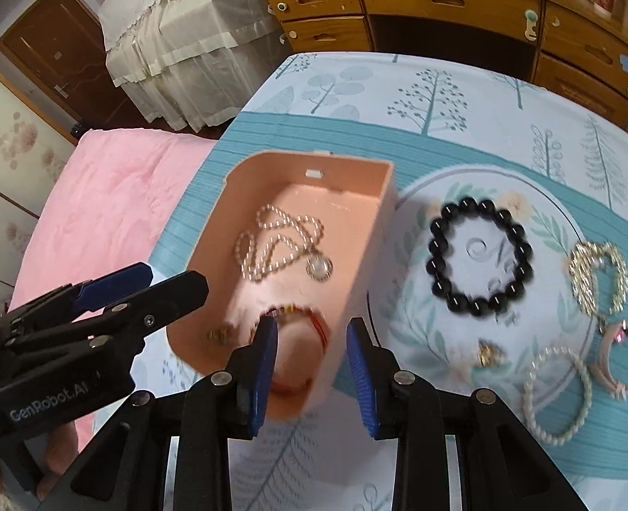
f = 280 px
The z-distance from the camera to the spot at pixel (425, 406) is six centimetres.
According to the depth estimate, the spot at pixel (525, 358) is fifteen centimetres from the camera.
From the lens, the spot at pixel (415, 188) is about twenty-three centimetres away.
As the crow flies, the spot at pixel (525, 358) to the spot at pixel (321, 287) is seventeen centimetres.
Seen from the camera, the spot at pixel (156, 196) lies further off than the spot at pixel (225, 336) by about thirty-five centimetres.
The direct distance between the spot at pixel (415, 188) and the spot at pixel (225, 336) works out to twenty-two centimetres.
